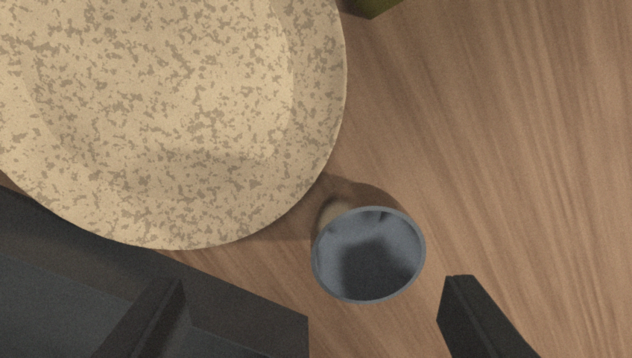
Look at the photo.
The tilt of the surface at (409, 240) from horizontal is 87 degrees.
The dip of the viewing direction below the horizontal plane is 69 degrees.
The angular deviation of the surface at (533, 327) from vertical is 90 degrees.
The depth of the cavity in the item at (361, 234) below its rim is 5.1 cm.
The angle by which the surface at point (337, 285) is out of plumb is 1 degree.
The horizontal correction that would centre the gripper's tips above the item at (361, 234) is 3.8 cm.
